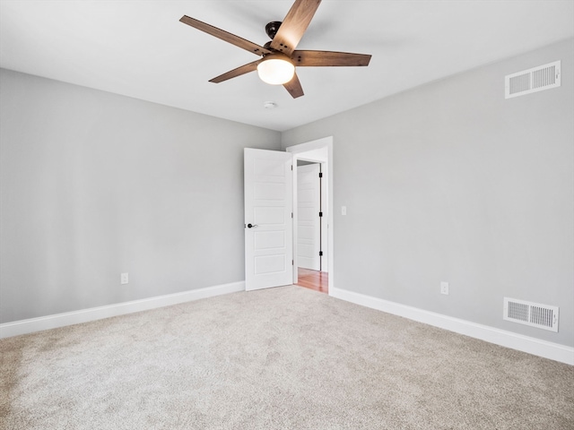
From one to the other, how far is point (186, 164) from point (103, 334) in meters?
2.16

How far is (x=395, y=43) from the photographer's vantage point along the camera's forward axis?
7.58 feet

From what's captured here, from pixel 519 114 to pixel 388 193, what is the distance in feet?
4.53

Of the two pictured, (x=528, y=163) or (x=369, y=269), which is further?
(x=369, y=269)

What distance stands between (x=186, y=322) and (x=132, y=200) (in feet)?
5.09

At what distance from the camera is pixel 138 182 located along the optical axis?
3.46 m

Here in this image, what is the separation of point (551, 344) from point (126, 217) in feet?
13.9

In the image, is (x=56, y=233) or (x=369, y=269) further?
(x=369, y=269)

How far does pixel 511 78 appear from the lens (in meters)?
2.49

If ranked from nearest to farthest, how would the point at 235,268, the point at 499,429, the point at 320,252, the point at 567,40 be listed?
1. the point at 499,429
2. the point at 567,40
3. the point at 235,268
4. the point at 320,252

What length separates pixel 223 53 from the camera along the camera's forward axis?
8.03 ft

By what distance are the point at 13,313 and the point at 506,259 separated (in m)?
4.58

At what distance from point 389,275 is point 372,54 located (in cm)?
234

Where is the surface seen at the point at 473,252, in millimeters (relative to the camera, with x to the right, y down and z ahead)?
(1770, 352, 2736)

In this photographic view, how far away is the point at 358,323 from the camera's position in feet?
10.0

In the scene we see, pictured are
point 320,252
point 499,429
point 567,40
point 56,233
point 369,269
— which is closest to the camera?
point 499,429

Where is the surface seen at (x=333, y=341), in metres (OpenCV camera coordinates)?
(0.42, 1.15, 2.62)

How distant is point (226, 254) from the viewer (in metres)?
4.25

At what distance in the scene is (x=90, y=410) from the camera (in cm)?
173

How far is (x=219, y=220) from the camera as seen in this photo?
4176 mm

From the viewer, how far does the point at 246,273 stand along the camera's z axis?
4.30 metres

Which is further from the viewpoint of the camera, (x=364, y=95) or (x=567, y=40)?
(x=364, y=95)

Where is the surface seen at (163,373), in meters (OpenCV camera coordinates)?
(-0.91, 1.17, 2.13)
